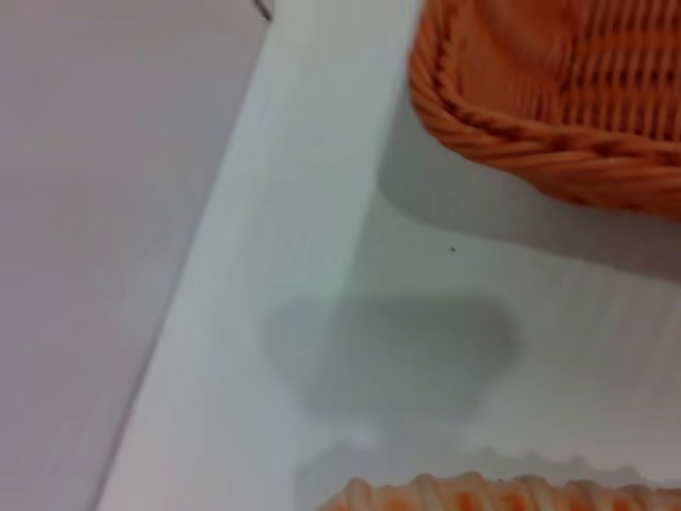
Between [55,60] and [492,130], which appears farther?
[55,60]

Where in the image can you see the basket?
(532, 118)

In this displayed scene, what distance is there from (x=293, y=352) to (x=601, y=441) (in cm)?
12.8

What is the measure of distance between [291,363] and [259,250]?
5.6 cm

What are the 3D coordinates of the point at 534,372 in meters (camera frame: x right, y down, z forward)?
(0.078, 0.044, 0.253)

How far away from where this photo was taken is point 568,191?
0.226 meters

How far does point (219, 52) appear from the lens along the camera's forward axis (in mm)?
306

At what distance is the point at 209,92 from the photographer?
1.004ft

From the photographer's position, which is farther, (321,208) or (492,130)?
(321,208)

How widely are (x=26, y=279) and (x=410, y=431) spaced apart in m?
0.158

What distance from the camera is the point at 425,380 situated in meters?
0.266

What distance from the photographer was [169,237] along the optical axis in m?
0.306

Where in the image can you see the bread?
(500, 495)

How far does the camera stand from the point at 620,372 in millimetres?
243

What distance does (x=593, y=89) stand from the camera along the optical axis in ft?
0.850

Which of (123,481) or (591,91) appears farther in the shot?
(123,481)

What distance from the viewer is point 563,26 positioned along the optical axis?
0.864ft

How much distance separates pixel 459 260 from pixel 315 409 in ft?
0.291

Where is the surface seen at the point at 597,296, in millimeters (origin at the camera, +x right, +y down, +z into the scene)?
(102, 15, 252)
